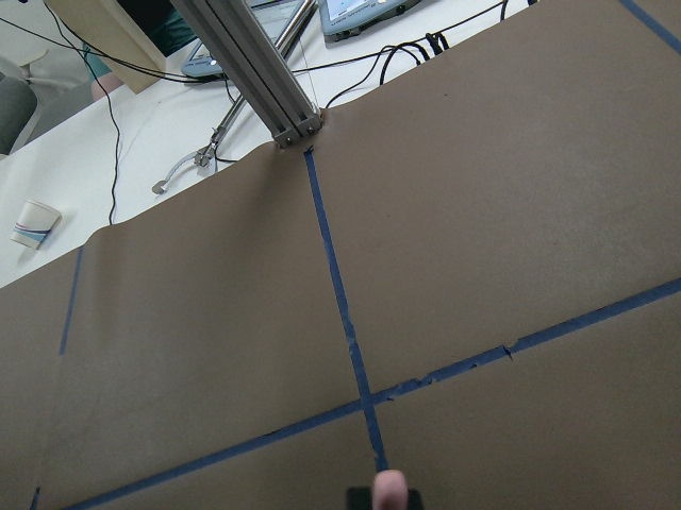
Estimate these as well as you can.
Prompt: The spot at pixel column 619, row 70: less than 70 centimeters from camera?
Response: Yes.

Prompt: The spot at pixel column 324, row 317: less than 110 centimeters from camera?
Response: Yes.

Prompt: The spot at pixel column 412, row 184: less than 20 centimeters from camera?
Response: No.

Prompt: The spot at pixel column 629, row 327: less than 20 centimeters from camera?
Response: No.

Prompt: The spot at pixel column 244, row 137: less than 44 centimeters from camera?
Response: No.

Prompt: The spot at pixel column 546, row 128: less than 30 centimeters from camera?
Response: No.

